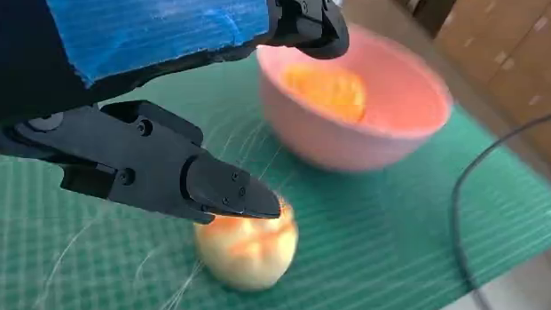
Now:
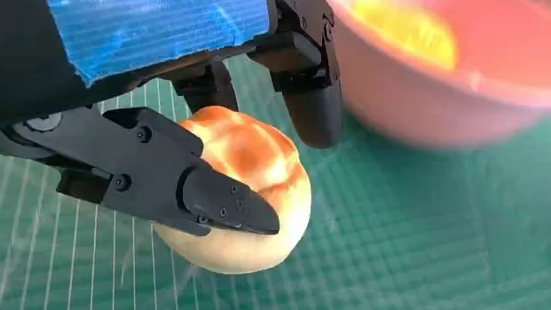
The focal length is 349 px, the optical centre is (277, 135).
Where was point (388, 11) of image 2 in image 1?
[309, 71]
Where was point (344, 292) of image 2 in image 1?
[299, 283]
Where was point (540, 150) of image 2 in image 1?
[430, 164]
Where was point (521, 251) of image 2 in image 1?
[419, 239]
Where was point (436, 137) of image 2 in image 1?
[351, 163]
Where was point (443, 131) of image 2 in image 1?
[354, 159]
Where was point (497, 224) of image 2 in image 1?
[402, 222]
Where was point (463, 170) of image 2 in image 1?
[376, 186]
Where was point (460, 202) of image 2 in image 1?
[375, 210]
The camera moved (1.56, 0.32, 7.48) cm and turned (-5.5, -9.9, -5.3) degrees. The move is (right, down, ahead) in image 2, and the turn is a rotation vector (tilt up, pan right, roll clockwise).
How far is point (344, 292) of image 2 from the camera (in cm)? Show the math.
Match in image 1: (299, 283)
Lens distortion: small
Without the rotation = (299, 283) rotated by (5.5, 9.9, 5.3) degrees = (347, 252)
Parallax in y = 252 - 292 = -40 px
Pixels from centre = 252 - 135 = 117 px
Depth = (focal length · move down - pixels from centre · move ahead) / parallax = (349 · 0.32 - 117 · 7.48) / (-40) = (111.68 - 875.16) / (-40) = -763.48 / (-40) = 19.1 cm
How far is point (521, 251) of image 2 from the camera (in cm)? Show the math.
Match in image 1: (419, 239)
Lens distortion: small
Without the rotation = (419, 239) rotated by (5.5, 9.9, 5.3) degrees = (480, 227)
Parallax in x = 480 - 521 = -41 px
Pixels from centre = 480 - 277 = 203 px
Depth = (focal length · move right - pixels from centre · move ahead) / parallax = (349 · 1.56 - 203 · 7.48) / (-41) = (544.44 - 1518.44) / (-41) = -974 / (-41) = 23.8 cm
